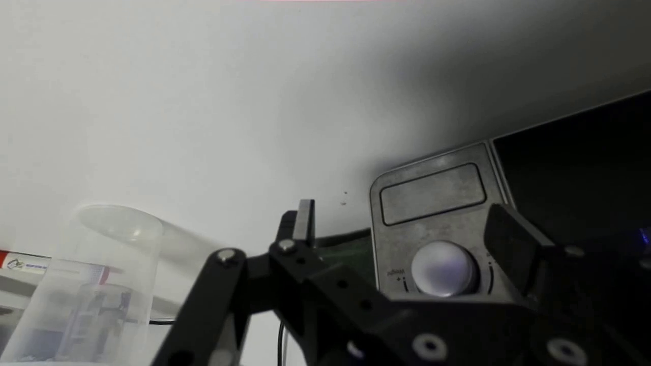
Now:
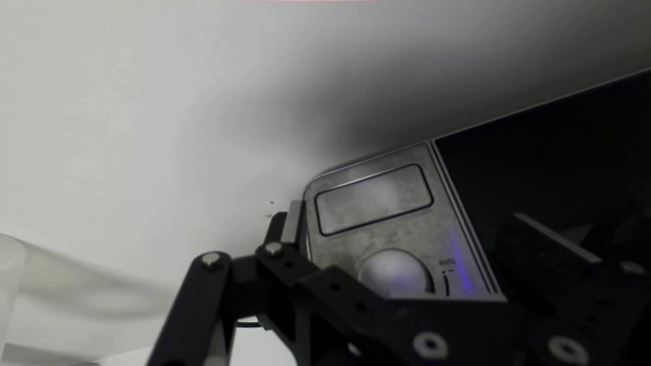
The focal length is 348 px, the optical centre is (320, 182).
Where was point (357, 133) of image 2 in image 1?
[419, 134]
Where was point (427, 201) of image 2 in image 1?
[480, 198]
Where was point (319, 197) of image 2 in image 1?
[384, 191]
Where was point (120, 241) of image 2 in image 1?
[227, 221]
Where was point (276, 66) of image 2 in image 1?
[343, 86]
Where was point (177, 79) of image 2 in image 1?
[266, 102]
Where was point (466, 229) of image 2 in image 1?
hidden
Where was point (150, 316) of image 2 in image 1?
hidden
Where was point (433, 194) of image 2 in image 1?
[486, 191]
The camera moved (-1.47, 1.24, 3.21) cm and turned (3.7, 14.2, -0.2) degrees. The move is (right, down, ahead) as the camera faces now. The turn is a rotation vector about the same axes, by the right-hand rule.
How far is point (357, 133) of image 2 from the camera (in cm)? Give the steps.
In image 1: (419, 134)
Lens distortion: small
Corrected for the turn = (419, 134) rotated by (-3.7, -14.2, 0.2) degrees = (330, 158)
Shift in x = 330 - 357 = -27 px
Pixels from centre = 330 - 320 = 10 px
Depth = (focal length * move right - pixels from centre * move ahead) / shift = (348 * (-1.47) - 10 * 3.21) / (-27) = (-511.56 - 32.1) / (-27) = -543.66 / (-27) = 20.1 cm
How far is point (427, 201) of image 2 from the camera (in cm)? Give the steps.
In image 1: (480, 198)
Lens distortion: small
Corrected for the turn = (480, 198) rotated by (-3.7, -14.2, 0.2) degrees = (385, 219)
Shift in x = 385 - 427 = -42 px
Pixels from centre = 385 - 320 = 65 px
Depth = (focal length * move right - pixels from centre * move ahead) / shift = (348 * (-1.47) - 65 * 3.21) / (-42) = (-511.56 - 208.65) / (-42) = -720.21 / (-42) = 17.1 cm
